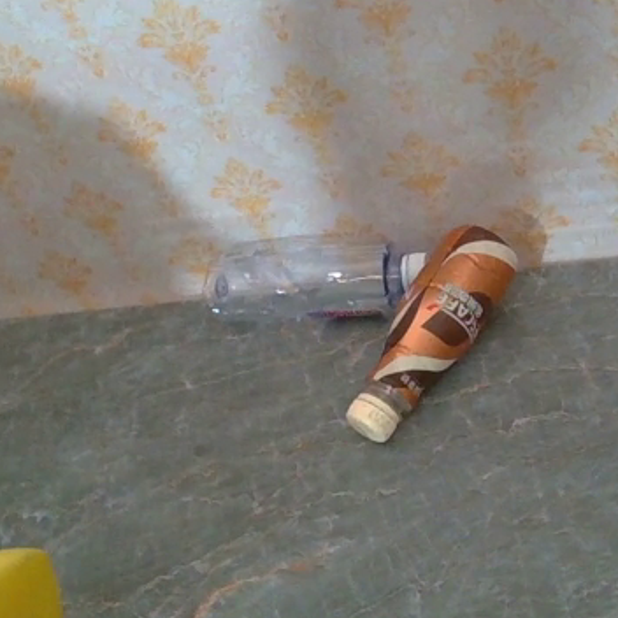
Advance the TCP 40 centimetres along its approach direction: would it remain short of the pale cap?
No.
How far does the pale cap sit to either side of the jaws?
1.4 centimetres left.
